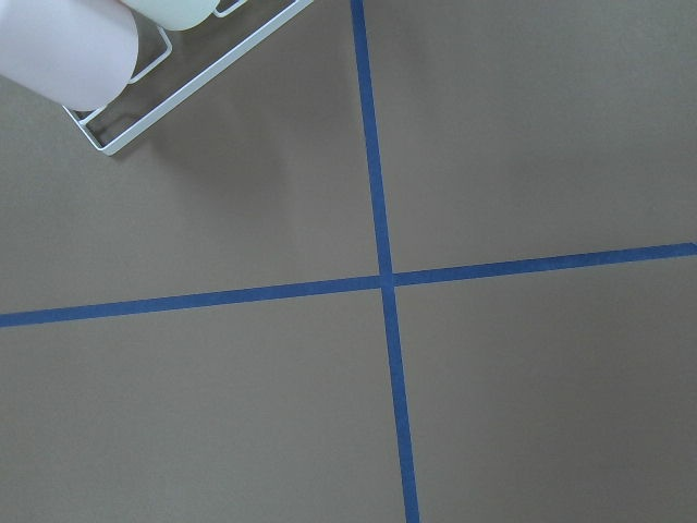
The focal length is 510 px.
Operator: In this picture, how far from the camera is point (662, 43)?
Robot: 39.3 centimetres.
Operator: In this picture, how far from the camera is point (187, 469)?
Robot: 38.1 centimetres.
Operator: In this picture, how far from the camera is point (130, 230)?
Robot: 39.4 centimetres.
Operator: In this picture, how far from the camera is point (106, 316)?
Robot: 39.0 centimetres.
